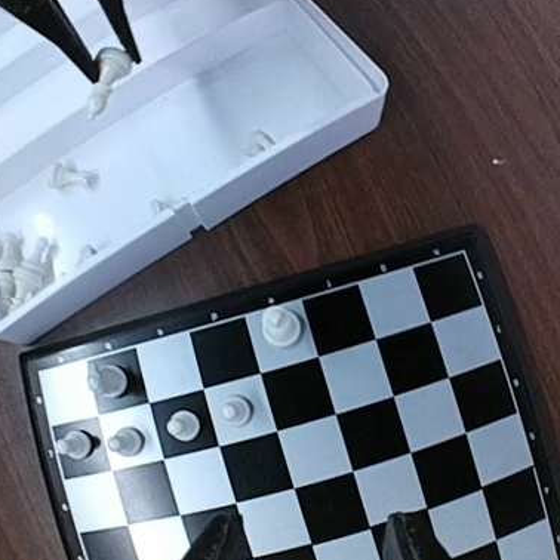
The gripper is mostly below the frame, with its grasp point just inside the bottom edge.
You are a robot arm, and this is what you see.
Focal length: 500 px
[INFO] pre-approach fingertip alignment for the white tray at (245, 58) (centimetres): left 4.5, up 9.1
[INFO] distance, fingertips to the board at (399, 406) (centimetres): 16.8
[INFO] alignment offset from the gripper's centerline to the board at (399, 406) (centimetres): right 4.6, down 7.9
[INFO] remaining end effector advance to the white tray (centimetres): 29.3
